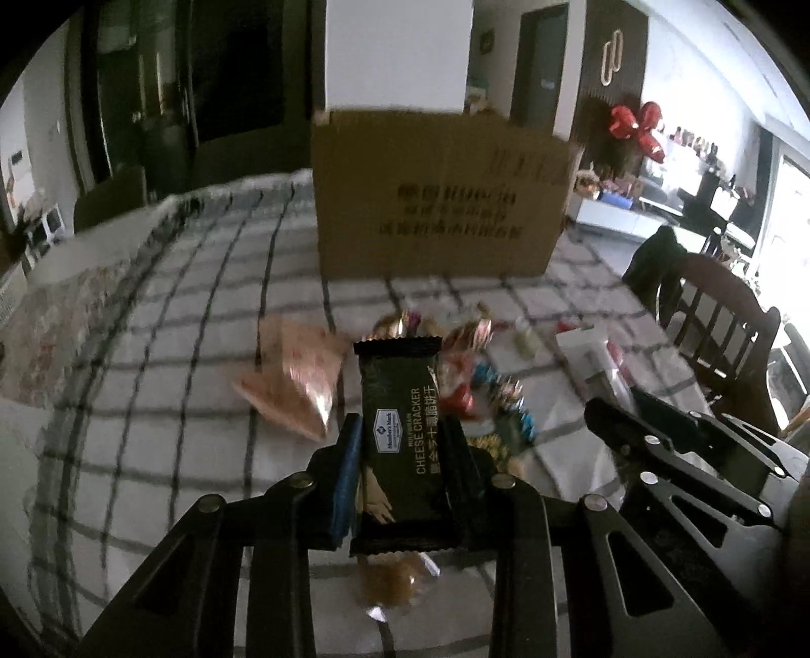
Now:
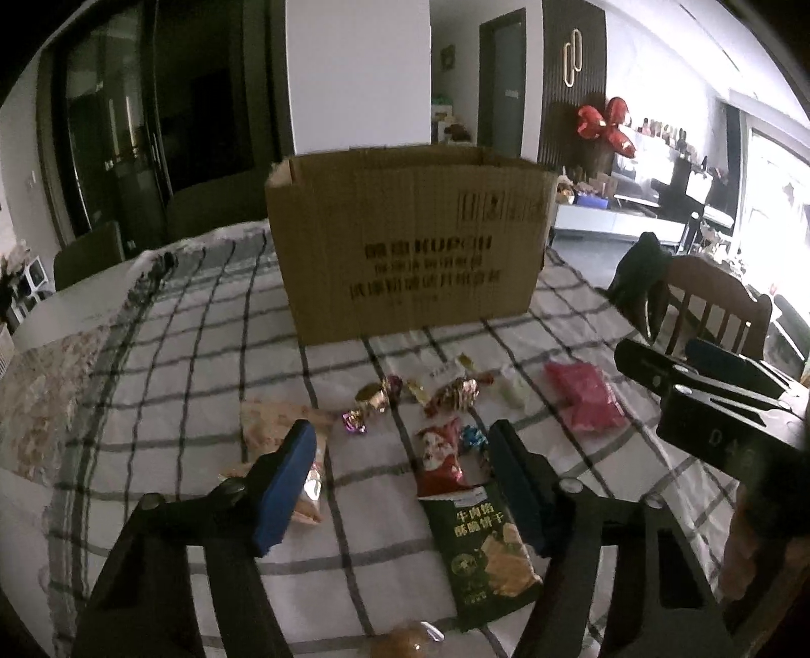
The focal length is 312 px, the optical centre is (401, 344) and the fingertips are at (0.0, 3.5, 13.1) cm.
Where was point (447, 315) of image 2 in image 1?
[467, 264]
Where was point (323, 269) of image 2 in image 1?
[356, 203]
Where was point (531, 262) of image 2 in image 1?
[551, 225]
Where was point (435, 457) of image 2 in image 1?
[448, 385]
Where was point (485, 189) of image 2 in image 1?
[515, 147]
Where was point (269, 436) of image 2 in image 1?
[287, 348]
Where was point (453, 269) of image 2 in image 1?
[478, 219]
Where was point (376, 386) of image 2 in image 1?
[396, 317]
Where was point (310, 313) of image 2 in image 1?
[337, 245]
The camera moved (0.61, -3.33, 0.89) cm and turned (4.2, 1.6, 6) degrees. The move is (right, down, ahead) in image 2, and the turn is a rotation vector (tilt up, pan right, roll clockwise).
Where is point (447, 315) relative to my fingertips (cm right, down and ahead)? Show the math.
In image 1: (467, 264)
Lens distortion: small
Corrected for the turn = (467, 264) rotated by (-4.2, -1.6, -6) degrees = (450, 282)
Shift in y = 282 - 315 = -33 px
Pixels from centre = 282 - 344 = -62 px
Depth = (focal length × move down - pixels from centre × move ahead) / shift = (312 × (-3.33) - (-62) × 0.89) / (-33) = (-1038.96 - (-55.18)) / (-33) = -983.78 / (-33) = 29.8 cm
Right of the camera = (x - centre x) × depth / focal length = (447 - 401) × 29.8 / 312 = 4.4 cm
Down from the camera = (y - centre y) × depth / focal length = (315 - 344) × 29.8 / 312 = -2.8 cm
From the fingertips = (right, down, depth) - fingertips = (4.4, -2.8, 29.8) - (0.0, 3.5, 13.1) = (4.4, -6.3, 16.7) cm
Between the fingers? no
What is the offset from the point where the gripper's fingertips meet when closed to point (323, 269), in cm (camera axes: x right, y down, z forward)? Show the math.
In image 1: (356, 203)
Lens distortion: too large to triangulate
Depth ≈ 22.9 cm
Right of the camera ≈ -6.0 cm
Down from the camera ≈ -5.8 cm
From the fingertips = (right, down, depth) - fingertips = (-6.0, -5.8, 22.9) - (0.0, 3.5, 13.1) = (-6.0, -9.3, 9.8) cm
Between the fingers? no
